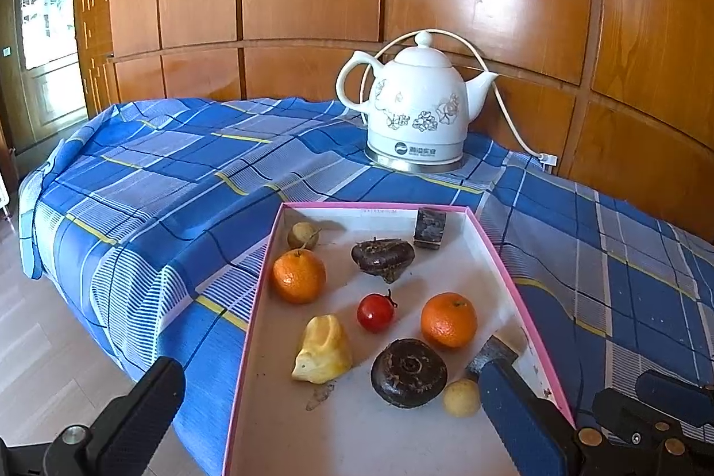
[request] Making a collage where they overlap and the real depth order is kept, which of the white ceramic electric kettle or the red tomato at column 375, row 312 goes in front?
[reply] The red tomato.
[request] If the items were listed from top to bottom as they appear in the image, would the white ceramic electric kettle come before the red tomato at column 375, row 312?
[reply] Yes.
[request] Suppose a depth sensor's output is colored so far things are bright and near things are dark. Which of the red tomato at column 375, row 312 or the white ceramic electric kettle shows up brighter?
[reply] The white ceramic electric kettle.
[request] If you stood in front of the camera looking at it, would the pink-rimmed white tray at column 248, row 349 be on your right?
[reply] Yes.
